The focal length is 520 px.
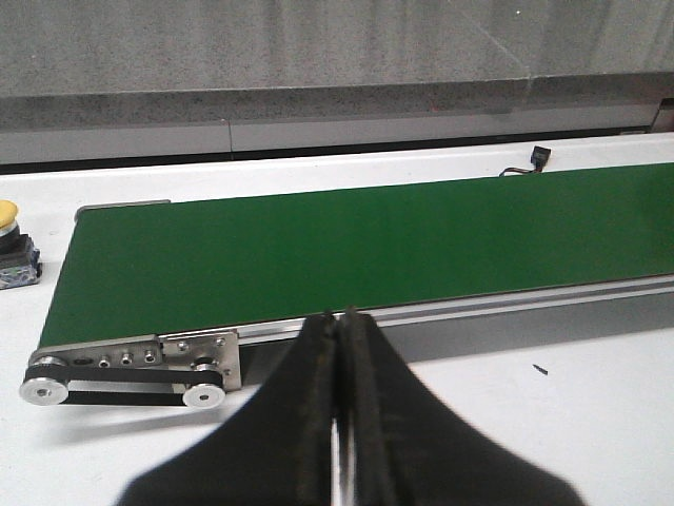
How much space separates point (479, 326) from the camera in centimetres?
46.5

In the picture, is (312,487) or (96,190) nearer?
(312,487)

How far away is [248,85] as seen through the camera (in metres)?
0.601

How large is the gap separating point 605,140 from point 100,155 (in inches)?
26.28

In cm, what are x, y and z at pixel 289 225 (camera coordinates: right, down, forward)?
(-4.3, -0.6, 45.0)

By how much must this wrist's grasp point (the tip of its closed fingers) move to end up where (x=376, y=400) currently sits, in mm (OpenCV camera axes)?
(6, -8, -40)

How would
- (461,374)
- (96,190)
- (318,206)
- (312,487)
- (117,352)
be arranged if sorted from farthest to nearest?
(96,190) → (318,206) → (461,374) → (117,352) → (312,487)

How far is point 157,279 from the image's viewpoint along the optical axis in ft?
1.293

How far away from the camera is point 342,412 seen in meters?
0.103

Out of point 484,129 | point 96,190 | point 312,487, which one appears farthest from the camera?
point 484,129

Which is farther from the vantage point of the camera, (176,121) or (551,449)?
(176,121)

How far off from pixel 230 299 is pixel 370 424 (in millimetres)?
323

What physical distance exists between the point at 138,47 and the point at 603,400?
2.123 feet

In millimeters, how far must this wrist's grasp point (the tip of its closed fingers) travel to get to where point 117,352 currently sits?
279

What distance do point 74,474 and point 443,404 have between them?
36.2 cm

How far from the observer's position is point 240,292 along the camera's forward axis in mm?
387

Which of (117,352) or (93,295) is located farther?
(93,295)

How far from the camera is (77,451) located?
0.363m

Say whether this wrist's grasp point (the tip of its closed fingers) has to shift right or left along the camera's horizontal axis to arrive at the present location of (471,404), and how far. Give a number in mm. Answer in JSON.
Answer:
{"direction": "right", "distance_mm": 104}

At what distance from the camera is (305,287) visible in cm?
39.4

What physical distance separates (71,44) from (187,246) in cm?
41.4

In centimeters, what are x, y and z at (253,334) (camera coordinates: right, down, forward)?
(-6.0, 7.3, 37.0)

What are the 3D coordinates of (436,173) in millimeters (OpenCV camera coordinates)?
(124, -73, 653)

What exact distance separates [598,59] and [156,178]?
1.958ft

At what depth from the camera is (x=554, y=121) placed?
2.332 ft

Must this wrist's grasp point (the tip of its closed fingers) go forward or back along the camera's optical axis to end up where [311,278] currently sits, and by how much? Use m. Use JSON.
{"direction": "forward", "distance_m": 0.285}

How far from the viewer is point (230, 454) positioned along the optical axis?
60mm
